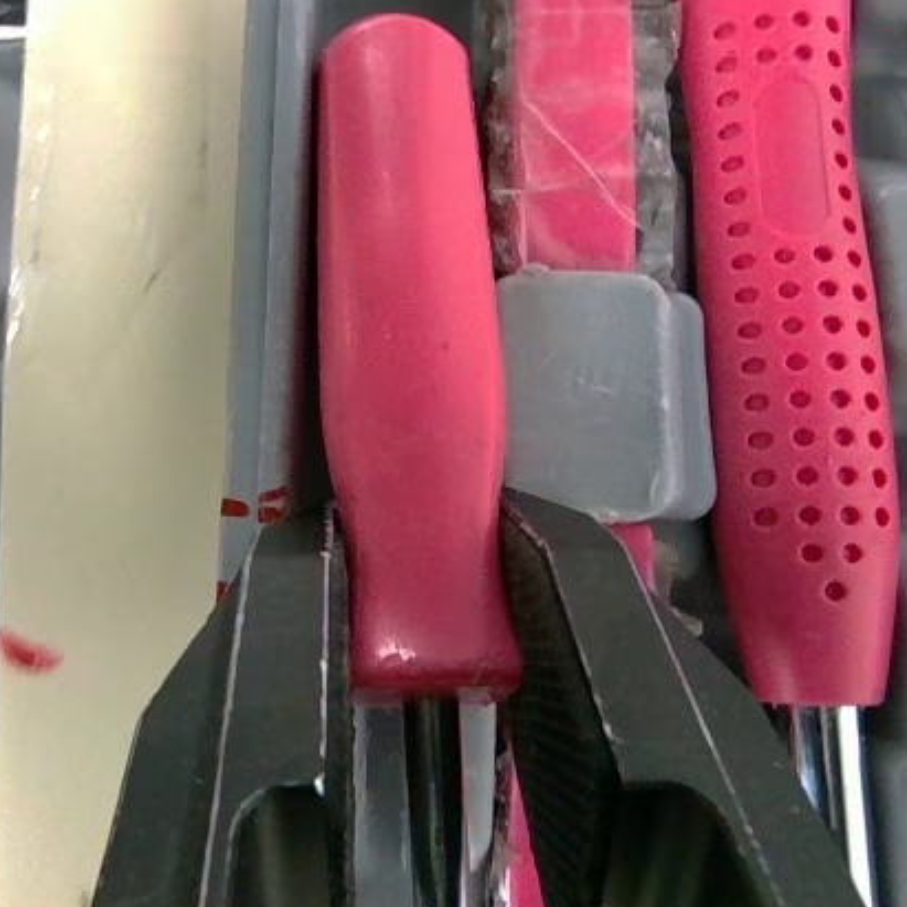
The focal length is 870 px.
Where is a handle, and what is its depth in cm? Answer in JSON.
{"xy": [802, 427], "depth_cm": 10.1}
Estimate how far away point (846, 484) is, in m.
0.101
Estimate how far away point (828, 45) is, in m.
0.109
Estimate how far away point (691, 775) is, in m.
0.057
